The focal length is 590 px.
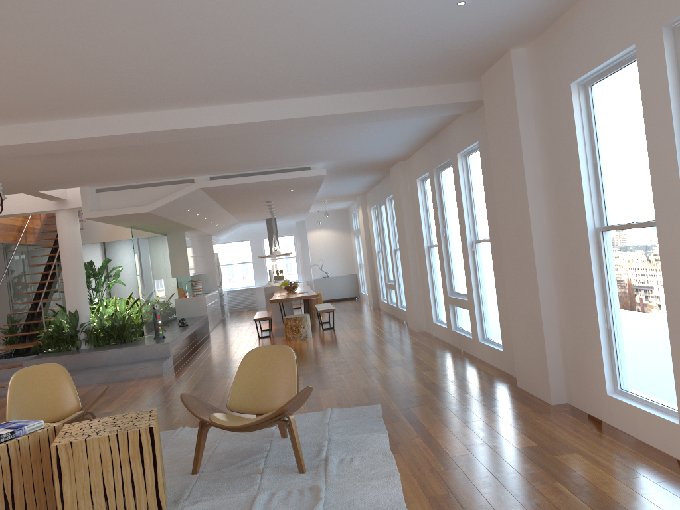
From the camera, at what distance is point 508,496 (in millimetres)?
3089

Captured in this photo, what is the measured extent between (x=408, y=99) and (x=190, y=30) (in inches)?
94.4

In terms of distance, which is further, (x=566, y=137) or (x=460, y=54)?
(x=460, y=54)

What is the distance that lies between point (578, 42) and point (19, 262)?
10.6 meters

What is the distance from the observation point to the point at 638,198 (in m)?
3.59

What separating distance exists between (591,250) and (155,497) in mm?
3152

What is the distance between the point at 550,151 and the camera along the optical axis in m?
4.40

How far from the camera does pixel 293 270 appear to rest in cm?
1839

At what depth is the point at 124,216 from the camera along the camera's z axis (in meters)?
8.48

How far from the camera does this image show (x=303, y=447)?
14.0 feet

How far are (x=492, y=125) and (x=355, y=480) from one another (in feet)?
10.5

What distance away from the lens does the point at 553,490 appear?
122 inches

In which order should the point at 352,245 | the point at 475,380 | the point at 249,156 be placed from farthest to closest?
the point at 352,245, the point at 249,156, the point at 475,380

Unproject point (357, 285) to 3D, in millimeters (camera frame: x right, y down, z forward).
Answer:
(523, 918, 17499)

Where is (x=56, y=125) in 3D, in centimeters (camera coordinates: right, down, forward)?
(-245, -112, 508)

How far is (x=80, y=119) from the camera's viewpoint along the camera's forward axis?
5.10m

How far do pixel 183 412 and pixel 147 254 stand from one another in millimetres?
5784

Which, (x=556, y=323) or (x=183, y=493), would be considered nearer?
(x=183, y=493)

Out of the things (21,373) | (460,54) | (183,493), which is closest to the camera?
(183,493)

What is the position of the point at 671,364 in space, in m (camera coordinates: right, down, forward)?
(1.91, 0.63, 3.39)

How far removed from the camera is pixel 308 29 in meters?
3.72

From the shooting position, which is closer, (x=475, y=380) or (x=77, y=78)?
(x=77, y=78)

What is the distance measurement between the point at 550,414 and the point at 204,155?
184 inches
